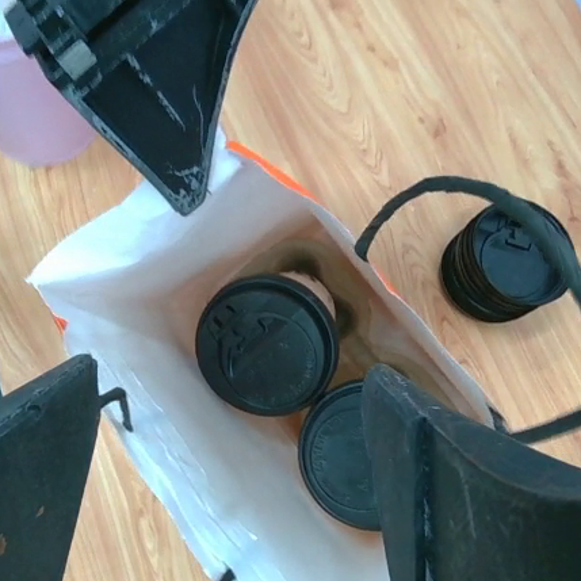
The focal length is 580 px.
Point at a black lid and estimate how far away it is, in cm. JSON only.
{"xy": [264, 333], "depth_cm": 34.1}
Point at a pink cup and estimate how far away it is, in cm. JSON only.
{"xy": [41, 133], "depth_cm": 48.3}
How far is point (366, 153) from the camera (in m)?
0.568
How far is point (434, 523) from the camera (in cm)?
8.8
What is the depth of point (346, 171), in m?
0.559
